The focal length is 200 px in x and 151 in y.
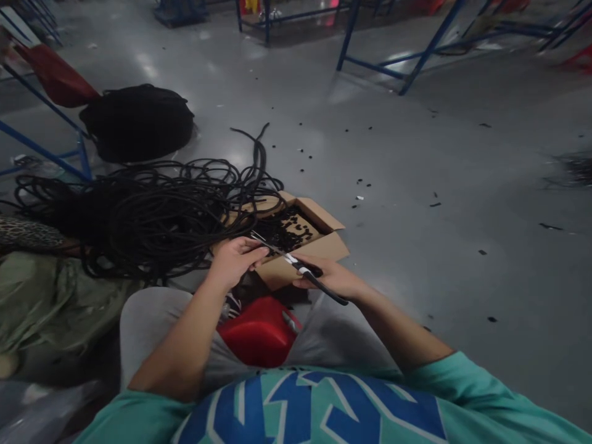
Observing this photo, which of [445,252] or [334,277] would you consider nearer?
[334,277]

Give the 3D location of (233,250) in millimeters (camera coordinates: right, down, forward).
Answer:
(-93, 56, 278)

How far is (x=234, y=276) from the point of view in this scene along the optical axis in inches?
10.56

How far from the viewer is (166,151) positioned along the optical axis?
4.404ft

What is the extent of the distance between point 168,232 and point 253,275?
48.6 centimetres

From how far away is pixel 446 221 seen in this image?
1260 mm

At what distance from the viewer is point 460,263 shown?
3.617 ft

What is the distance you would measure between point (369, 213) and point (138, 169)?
1.632 m

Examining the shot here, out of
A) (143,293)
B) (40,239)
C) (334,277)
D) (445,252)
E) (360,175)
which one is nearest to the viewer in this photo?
(334,277)

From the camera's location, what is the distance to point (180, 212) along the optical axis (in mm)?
855

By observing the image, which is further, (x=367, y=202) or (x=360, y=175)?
(x=360, y=175)

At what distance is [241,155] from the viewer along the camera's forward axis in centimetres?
137.2

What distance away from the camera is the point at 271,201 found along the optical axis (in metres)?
1.040

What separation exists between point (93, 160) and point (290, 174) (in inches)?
59.31

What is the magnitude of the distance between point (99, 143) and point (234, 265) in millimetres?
1876

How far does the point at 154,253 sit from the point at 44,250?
1.722 feet

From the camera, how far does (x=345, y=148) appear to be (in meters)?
1.479

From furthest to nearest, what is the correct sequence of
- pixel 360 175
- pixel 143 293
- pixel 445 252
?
pixel 360 175, pixel 445 252, pixel 143 293

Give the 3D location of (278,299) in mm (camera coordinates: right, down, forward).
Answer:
(-80, 455, 863)

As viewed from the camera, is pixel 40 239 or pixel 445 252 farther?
pixel 445 252

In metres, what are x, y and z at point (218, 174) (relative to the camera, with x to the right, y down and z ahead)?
(-0.514, -0.420, 1.234)

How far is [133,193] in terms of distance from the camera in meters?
0.991

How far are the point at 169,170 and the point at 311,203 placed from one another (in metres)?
1.054
